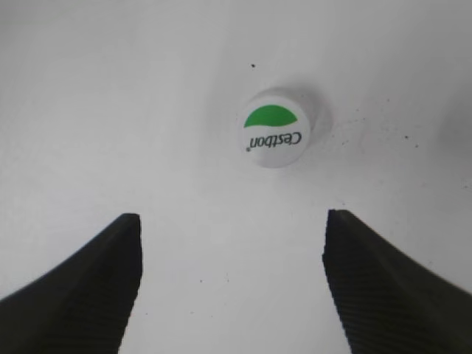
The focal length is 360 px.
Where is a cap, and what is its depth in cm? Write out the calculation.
Location: (274, 129)
Opposite edges: (275, 94), (275, 167)
Size in the image = 167 - 94 = 73 px
Real size ≈ 3.0 cm
Depth = focal length * real size / size in the image = 360 * 3.0 / 73 = 14.8 cm
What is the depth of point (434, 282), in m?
0.078
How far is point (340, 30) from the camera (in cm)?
13.8
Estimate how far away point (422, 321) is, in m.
0.064
